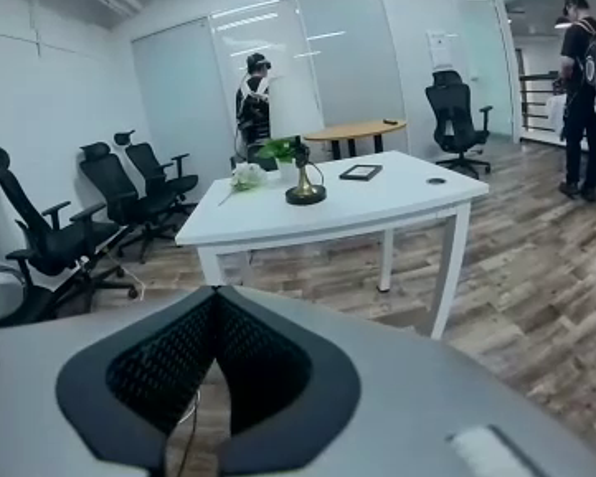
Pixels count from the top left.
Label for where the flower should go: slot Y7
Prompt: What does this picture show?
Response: It shows a gripper's view of a white table with a lamp on it in an office, with black chairs and two people in the background.

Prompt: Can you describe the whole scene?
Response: A dark gripper is in the foreground, facing a white table that holds a lamp with a white shade, a flower and a dark flat frame-like object. Black office chairs stand to the left and at the back, and a round-edged wooden table is behind the white one. Two people in dark clothes are in the background, one near the glass panels and one at the right edge.

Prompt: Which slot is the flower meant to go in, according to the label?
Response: Slot Y7

Prompt: What's the distance from my viewpoint to the point at (53, 235) (m)? Roughly is fine.
Response: around 1.1 meters

Prompt: Say which is nearer to the lens: the point at (306, 185) or the point at (118, 116).
Response: the point at (306, 185)

Prompt: I need the actual distance from the point at (380, 80) to the point at (119, 132), not the on-screen one. In m, please. Roughly is fine.
Response: around 3.1 meters

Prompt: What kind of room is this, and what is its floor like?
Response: It is an office-like room with a wood-patterned floor.

Prompt: I'm wondering how far the point at (306, 185) is from the point at (53, 235). In m, please. Roughly is fine.
Response: around 1.5 meters

